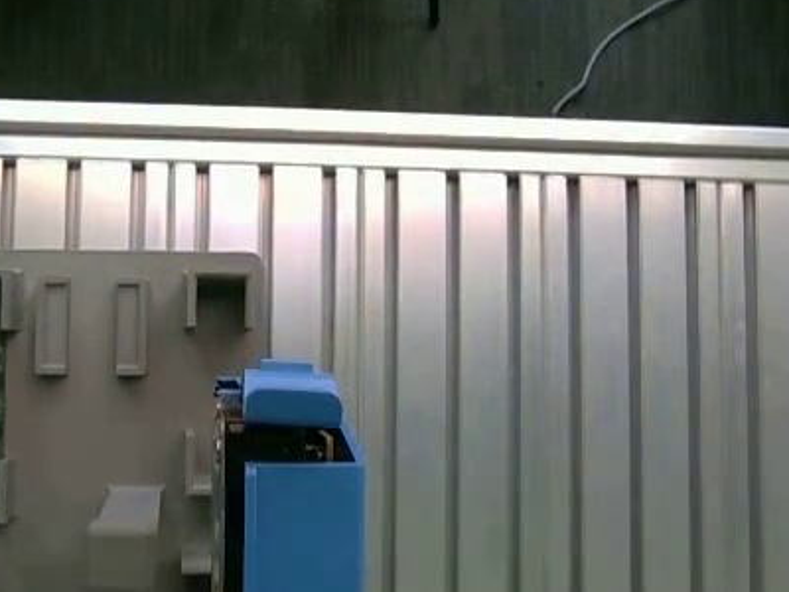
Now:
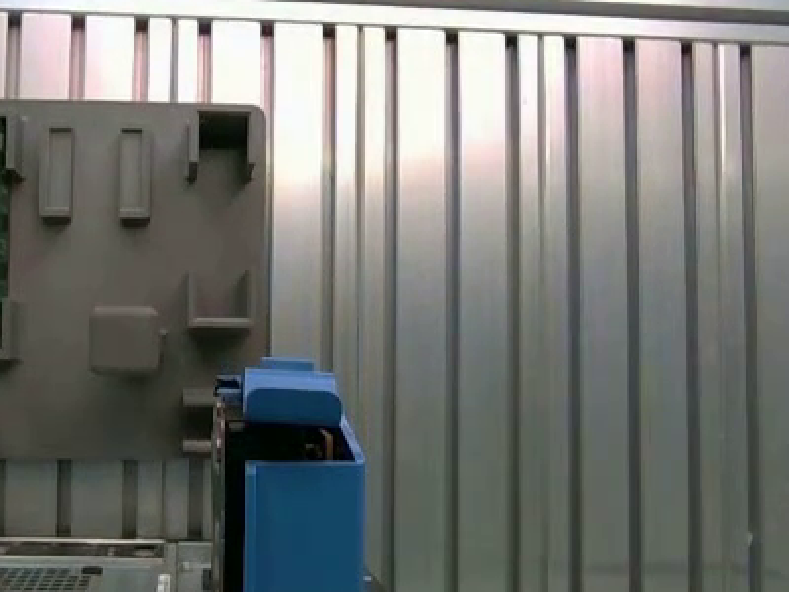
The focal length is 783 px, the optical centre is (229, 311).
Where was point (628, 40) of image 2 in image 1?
[631, 179]
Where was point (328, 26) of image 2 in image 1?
[327, 169]
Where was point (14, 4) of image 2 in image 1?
[9, 150]
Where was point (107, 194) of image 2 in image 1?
[103, 349]
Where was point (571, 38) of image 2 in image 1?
[573, 178]
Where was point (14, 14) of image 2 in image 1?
[9, 160]
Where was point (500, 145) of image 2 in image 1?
[501, 289]
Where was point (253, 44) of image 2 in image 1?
[251, 188]
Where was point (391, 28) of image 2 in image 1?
[391, 170]
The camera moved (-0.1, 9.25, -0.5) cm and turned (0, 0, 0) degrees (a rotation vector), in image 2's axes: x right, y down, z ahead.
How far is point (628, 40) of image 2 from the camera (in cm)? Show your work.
Same point in image 1: (631, 179)
Lens distortion: small
With the camera's turn undone = (631, 179) rotated by (0, 0, 0) degrees = (631, 179)
Shift in y = 179 - 40 = 139 px
Pixels from centre = 179 - 311 = -132 px
Depth = (focal length × move down - pixels from centre × move ahead) / shift = (783 × 9.25 - (-132) × (-0.5)) / 139 = (7242.75 - 66) / 139 = 7176.75 / 139 = 51.6 cm
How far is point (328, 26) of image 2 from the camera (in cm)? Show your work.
Same point in image 1: (327, 169)
Lens distortion: small
With the camera's turn undone = (327, 169) rotated by (0, 0, 0) degrees = (327, 169)
Shift in y = 169 - 26 = 143 px
Pixels from centre = 169 - 311 = -142 px
Depth = (focal length × move down - pixels from centre × move ahead) / shift = (783 × 9.25 - (-142) × (-0.5)) / 143 = (7242.75 - 71) / 143 = 7171.75 / 143 = 50.2 cm
